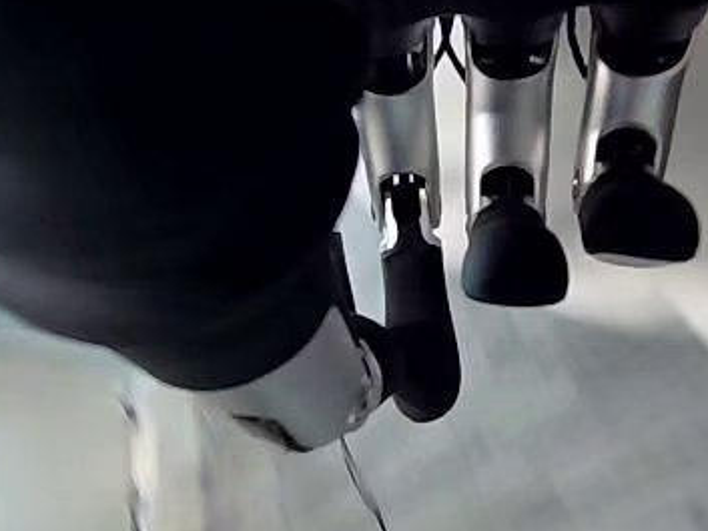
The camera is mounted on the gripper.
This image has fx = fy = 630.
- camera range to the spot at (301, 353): 126 mm
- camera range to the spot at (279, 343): 113 mm
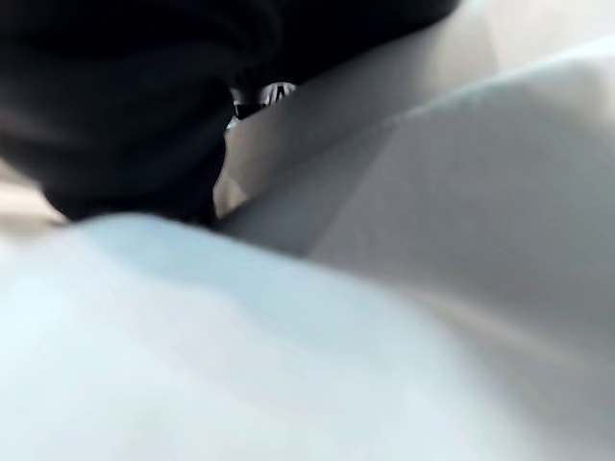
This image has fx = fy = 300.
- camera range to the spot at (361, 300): 83 mm
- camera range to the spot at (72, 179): 74 mm
